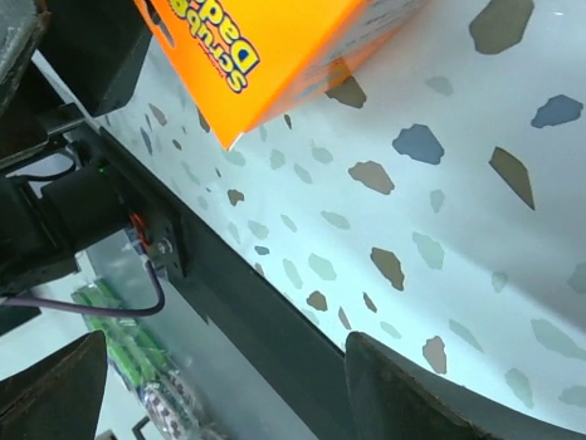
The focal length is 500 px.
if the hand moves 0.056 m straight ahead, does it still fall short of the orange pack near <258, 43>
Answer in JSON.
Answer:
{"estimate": false}
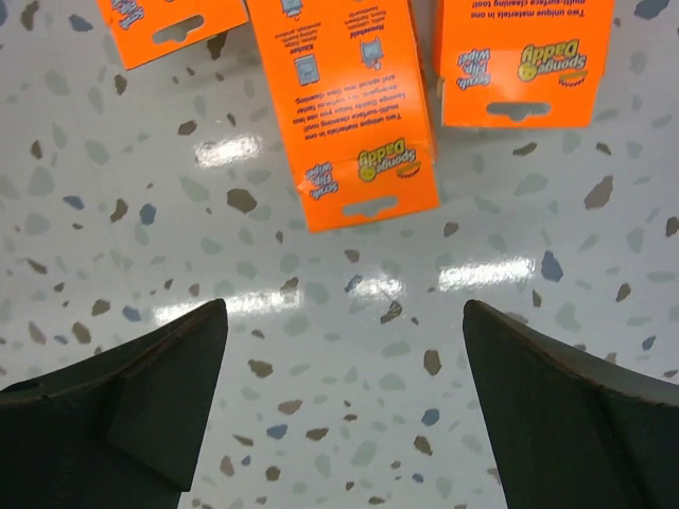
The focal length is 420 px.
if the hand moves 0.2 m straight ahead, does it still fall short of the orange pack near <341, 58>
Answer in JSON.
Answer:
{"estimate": false}
